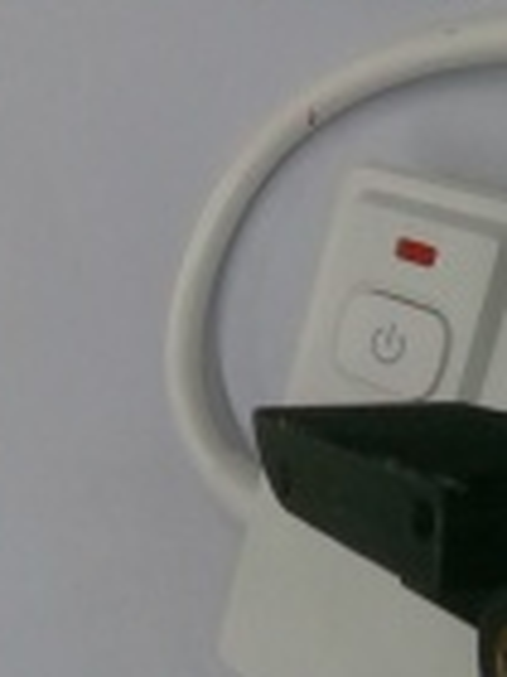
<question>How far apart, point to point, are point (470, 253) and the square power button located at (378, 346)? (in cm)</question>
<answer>2.0 cm.</answer>
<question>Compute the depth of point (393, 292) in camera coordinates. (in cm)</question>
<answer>15.4 cm.</answer>
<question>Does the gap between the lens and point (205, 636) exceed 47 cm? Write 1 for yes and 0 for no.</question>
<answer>0</answer>
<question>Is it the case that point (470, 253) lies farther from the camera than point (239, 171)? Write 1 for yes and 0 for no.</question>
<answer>0</answer>
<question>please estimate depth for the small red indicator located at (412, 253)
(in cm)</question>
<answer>15.2 cm.</answer>
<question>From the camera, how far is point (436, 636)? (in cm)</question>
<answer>14.9 cm.</answer>
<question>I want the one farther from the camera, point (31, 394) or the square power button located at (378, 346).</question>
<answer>Point (31, 394).</answer>
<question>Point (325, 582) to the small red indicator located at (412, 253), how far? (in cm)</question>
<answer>5.2 cm.</answer>
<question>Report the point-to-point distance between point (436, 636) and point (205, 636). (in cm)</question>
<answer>7.3 cm.</answer>
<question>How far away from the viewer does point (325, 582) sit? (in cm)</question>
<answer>16.2 cm.</answer>
